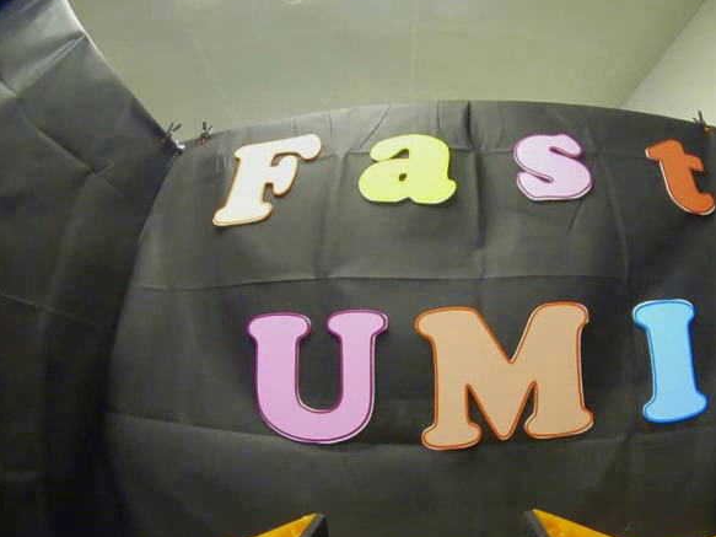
The spot at pixel <554, 532> or the spot at pixel <262, 530>: which one is nearer the camera? Tell me briefly. Answer: The spot at pixel <554, 532>, I think.
Please identify which of the spot at pixel <375, 181> and the spot at pixel <216, 369> is nearest the camera. Tell me briefly. Answer: Should be the spot at pixel <216, 369>.
Let me know the depth of the spot at pixel <330, 47>. Tell me briefly. Answer: 72.8 inches or so.
